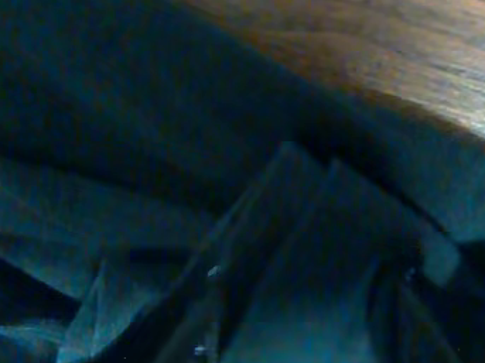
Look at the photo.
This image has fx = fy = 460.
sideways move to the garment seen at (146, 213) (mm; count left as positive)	34
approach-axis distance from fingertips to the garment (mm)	8
